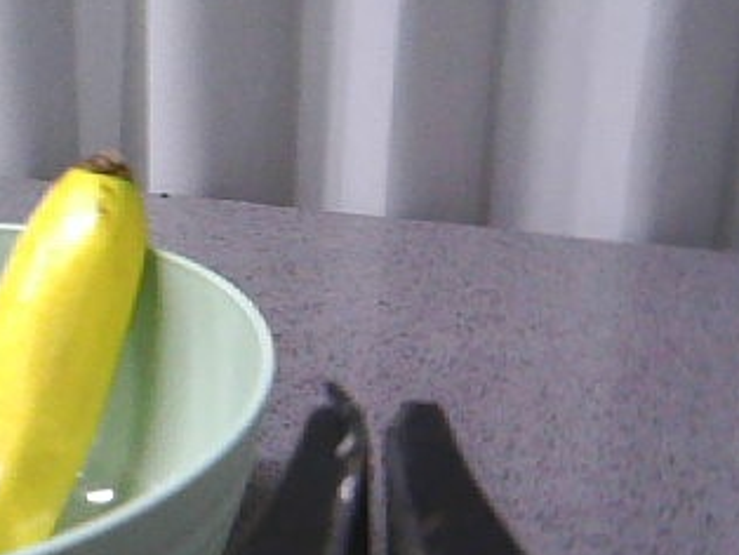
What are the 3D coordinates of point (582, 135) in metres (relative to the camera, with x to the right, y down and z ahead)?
(0.128, -0.085, 0.687)

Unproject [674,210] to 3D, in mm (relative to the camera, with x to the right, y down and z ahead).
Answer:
(184, -41, 696)

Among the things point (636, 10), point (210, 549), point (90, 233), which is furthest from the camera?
point (636, 10)

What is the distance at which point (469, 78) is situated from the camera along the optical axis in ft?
2.271

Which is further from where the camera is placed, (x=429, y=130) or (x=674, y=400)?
(x=429, y=130)

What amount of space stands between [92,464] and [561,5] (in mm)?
417

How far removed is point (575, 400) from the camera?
499 mm

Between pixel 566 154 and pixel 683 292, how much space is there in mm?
127

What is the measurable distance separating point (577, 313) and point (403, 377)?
115 mm

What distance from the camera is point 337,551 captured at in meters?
0.087

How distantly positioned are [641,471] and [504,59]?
0.317m

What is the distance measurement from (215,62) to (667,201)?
29.0 centimetres

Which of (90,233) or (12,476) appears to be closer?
(12,476)

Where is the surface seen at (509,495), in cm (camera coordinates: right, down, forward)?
(5.1, 7.9, 43.1)

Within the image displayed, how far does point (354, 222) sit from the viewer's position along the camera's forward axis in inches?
27.33

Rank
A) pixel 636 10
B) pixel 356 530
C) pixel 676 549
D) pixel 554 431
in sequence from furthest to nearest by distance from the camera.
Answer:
pixel 636 10 → pixel 554 431 → pixel 676 549 → pixel 356 530

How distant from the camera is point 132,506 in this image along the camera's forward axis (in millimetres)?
243

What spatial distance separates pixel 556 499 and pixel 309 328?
0.168 metres

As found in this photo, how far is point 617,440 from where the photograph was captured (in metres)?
0.469

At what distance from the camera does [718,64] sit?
2.171 feet

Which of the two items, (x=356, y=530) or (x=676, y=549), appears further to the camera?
(x=676, y=549)

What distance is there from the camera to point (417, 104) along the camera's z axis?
0.690 m

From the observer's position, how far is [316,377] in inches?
20.09
